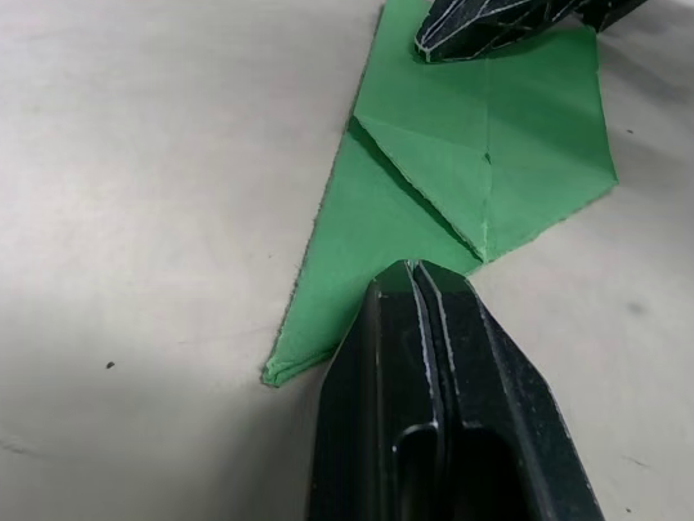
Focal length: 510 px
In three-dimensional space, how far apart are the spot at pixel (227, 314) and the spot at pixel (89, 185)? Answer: 4 cm.
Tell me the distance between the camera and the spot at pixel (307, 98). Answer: 12 cm.
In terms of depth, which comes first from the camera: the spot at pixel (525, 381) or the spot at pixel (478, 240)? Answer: The spot at pixel (525, 381).
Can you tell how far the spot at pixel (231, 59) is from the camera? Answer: 13 cm.
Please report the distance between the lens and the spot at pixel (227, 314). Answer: 9 cm.
